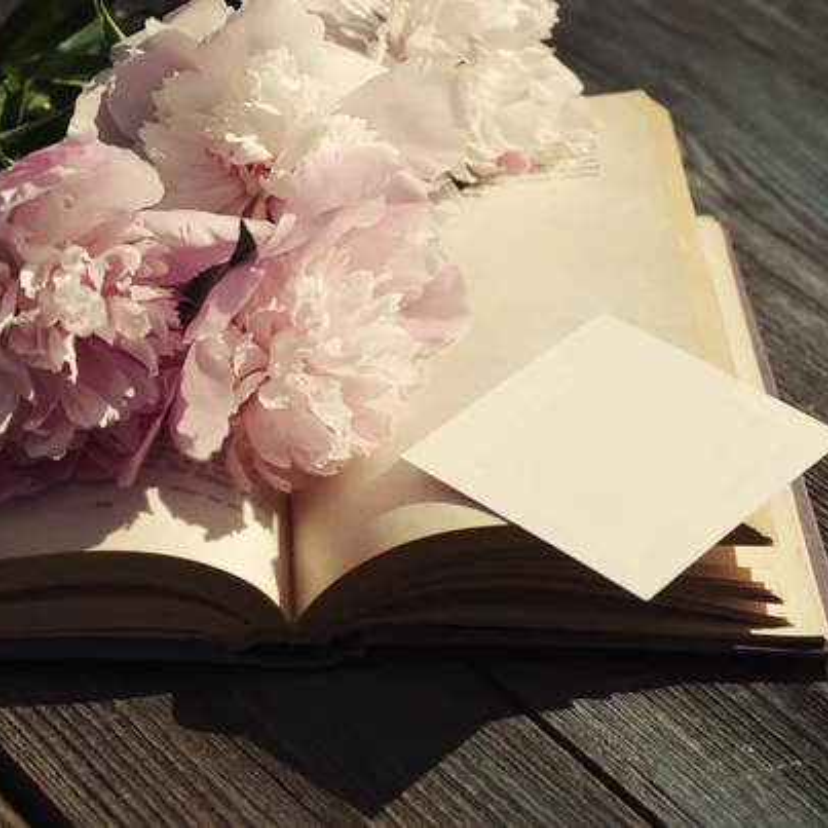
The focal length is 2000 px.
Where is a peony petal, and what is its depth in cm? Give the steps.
Position in the image: (418, 114)
Edges: (366, 83), (465, 146)
Span in the image = sqrt((465 - 366)^2 + (146 - 83)^2) = 117 px
Real span ≈ 3.1 cm
Distance = focal length * real span / span in the image = 2000 * 3.1 / 117 = 53.0 cm
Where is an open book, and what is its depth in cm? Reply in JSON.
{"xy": [329, 529], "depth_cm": 52.1}
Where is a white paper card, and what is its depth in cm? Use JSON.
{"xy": [623, 453], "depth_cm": 52.4}
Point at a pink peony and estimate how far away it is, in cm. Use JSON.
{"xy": [31, 329], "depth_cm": 48.5}
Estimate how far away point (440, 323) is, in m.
0.538
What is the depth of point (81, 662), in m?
0.528
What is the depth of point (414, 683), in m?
0.523
